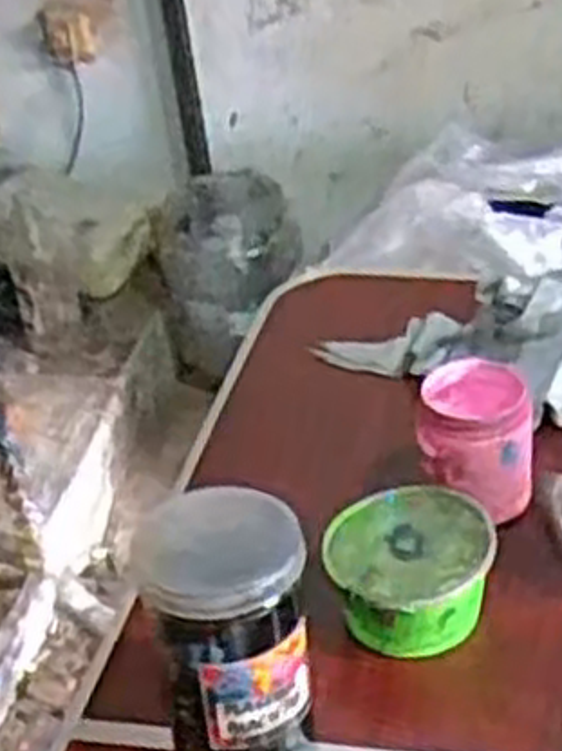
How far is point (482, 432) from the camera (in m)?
0.938
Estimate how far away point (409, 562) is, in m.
0.866
